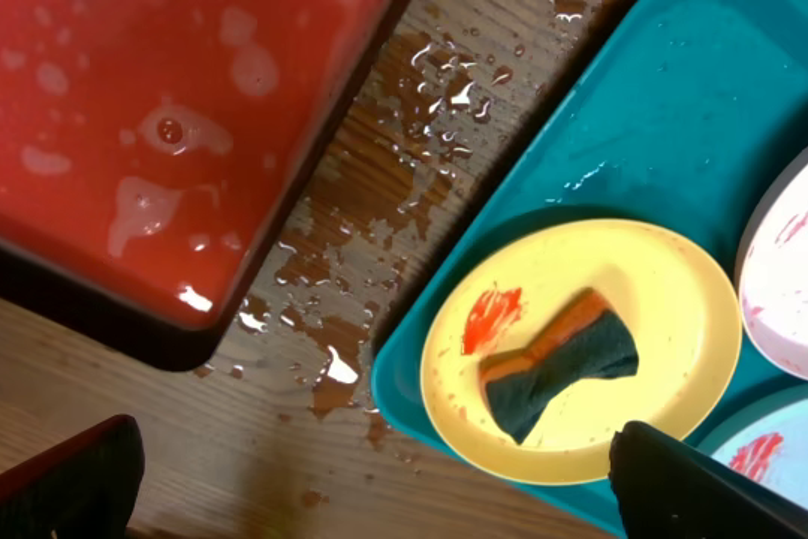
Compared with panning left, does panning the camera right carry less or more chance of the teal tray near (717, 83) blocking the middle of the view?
more
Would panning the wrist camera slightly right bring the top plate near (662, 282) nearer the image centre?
yes
